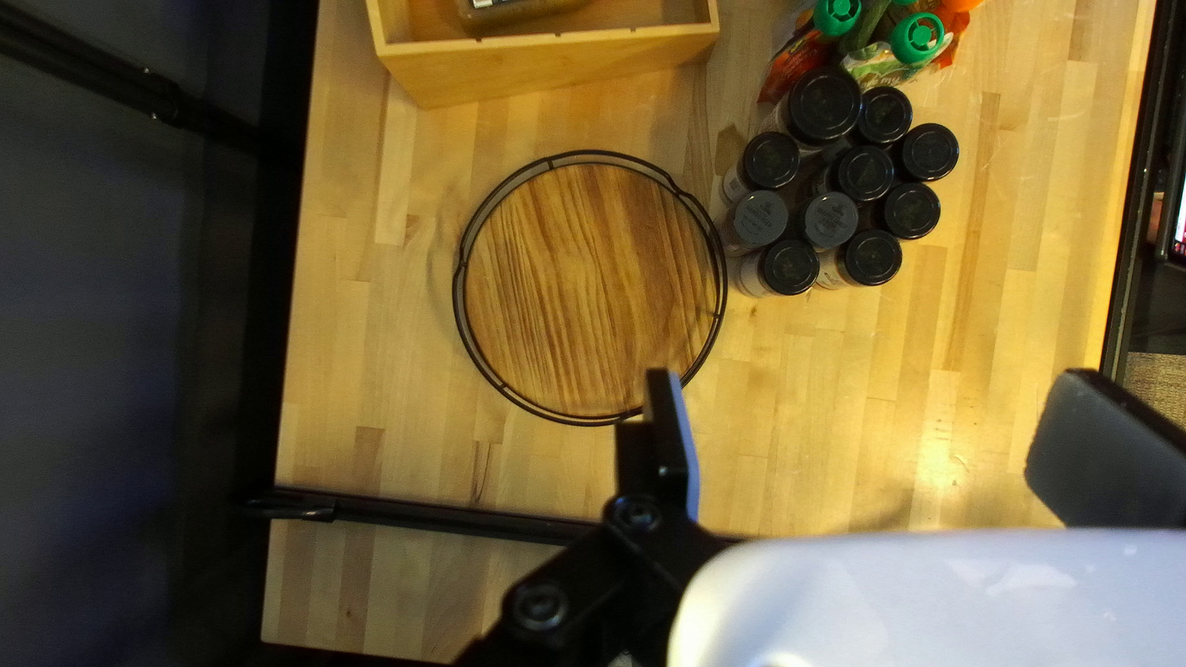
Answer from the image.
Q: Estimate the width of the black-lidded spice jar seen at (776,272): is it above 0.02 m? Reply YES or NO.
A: YES.
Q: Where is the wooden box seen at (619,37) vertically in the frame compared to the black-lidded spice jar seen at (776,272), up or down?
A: Up.
